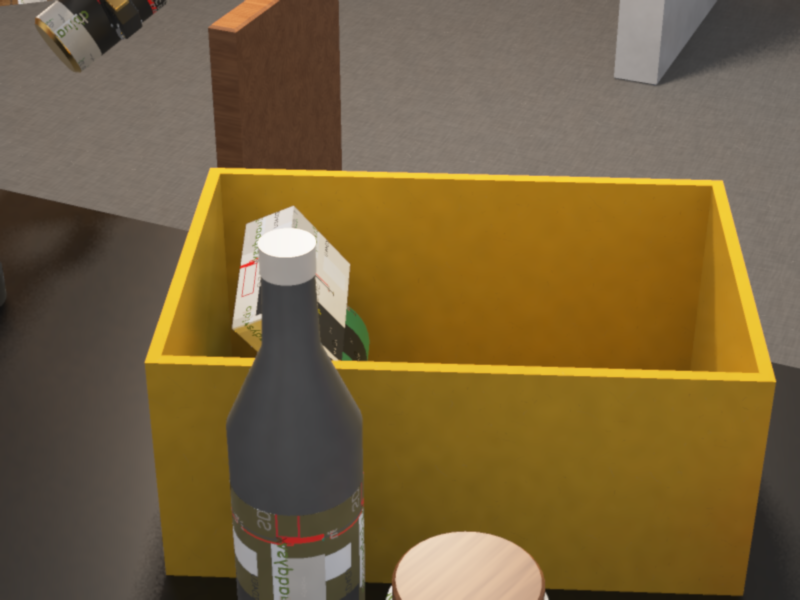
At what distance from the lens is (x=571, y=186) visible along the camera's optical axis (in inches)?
45.69

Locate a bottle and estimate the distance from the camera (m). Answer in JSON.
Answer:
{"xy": [295, 446], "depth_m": 0.845}

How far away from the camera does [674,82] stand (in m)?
3.23

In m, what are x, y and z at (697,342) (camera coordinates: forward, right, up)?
(1.206, 0.228, -0.033)

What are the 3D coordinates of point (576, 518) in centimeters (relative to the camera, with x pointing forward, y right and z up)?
(100.3, 11.2, -13.9)

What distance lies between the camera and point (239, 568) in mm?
913

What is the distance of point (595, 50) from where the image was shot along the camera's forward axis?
3.37 metres

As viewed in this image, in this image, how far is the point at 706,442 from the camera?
3.171 feet

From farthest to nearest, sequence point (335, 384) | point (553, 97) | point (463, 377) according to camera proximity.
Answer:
point (553, 97), point (463, 377), point (335, 384)

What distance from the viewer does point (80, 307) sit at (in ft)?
4.36

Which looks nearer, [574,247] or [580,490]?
[580,490]

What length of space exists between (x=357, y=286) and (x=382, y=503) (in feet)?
0.83

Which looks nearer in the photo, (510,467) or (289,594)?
(289,594)

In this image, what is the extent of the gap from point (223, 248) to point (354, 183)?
0.11 m

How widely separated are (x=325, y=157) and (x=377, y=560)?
168.4 cm

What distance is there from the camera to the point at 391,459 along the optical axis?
3.235 feet

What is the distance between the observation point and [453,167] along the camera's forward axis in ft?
9.53

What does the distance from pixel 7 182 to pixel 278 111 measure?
659 mm
